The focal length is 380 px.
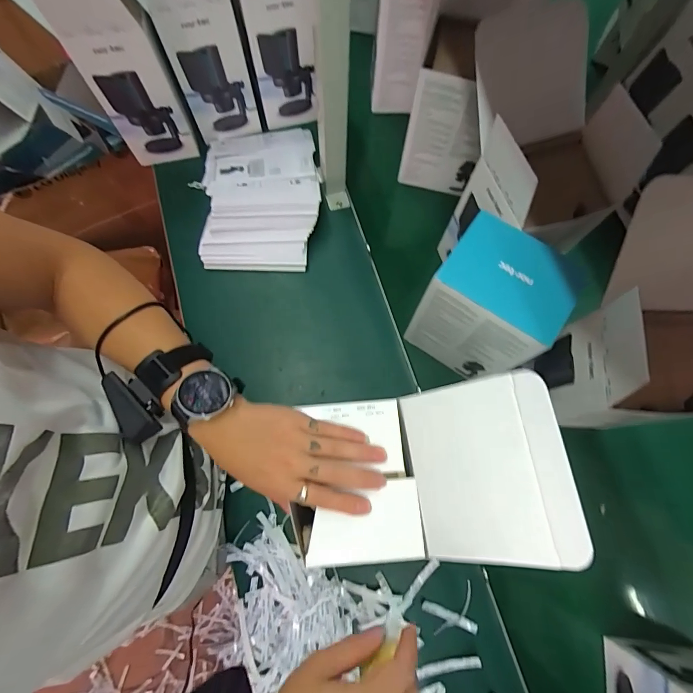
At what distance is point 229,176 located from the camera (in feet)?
2.21

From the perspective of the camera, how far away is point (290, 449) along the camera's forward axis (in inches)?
13.41

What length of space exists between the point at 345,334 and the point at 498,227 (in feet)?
1.10

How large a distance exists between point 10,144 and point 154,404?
93.6cm

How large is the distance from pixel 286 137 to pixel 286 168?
0.11m

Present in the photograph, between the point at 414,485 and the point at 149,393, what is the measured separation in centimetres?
26.7

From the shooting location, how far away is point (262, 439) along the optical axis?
0.34 metres

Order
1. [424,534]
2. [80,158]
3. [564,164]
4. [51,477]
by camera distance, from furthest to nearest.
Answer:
[80,158] → [564,164] → [424,534] → [51,477]

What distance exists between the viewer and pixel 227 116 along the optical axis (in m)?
0.70

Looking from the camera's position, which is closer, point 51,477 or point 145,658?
point 51,477

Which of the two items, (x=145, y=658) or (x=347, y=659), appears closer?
(x=347, y=659)

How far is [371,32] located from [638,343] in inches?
34.62

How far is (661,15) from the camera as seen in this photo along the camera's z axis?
1.896 ft

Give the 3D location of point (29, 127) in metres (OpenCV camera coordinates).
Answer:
(-0.730, -0.504, 0.866)

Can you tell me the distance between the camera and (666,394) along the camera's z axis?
1.358 feet

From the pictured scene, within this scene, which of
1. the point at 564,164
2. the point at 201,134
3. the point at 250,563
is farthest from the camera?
the point at 201,134

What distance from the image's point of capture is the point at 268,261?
0.67 meters

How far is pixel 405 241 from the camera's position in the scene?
36.30 inches

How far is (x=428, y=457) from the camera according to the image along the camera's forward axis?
361 mm

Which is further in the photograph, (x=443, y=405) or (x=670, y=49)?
(x=670, y=49)

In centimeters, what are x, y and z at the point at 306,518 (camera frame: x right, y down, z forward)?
(-3.9, 17.1, 37.3)

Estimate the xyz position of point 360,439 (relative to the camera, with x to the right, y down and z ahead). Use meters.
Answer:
(0.014, 0.090, 0.365)

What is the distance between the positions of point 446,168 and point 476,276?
34.3 cm
